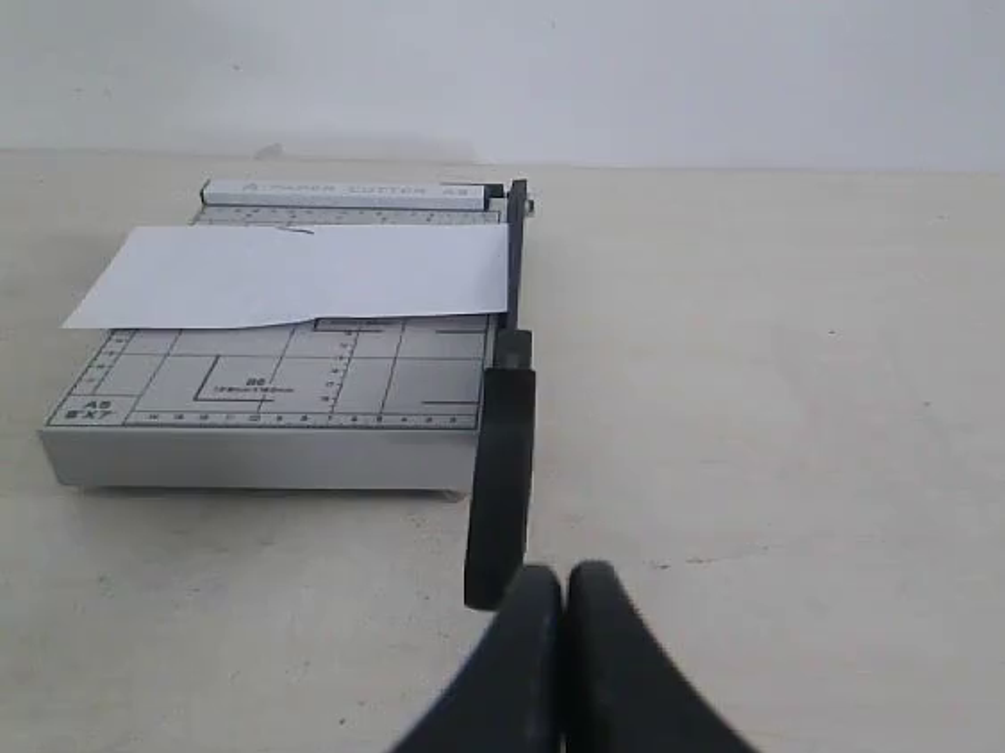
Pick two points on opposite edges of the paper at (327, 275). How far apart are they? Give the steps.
Real span ~ 20.1 cm
Edge pixels: (100, 278), (505, 274)
Span in pixels = sqrt((505 - 100)**2 + (278 - 274)**2) = 405 px
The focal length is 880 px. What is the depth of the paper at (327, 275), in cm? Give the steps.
Distance = focal length * real span / span in pixels = 880 * 20.1 / 405 = 43.7 cm
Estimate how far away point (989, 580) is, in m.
0.35
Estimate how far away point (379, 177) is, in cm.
63.7
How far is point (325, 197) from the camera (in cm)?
50.9
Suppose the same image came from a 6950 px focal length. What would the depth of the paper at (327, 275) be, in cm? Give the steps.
Distance = focal length * real span / span in pixels = 6950 * 20.1 / 405 = 344.9 cm
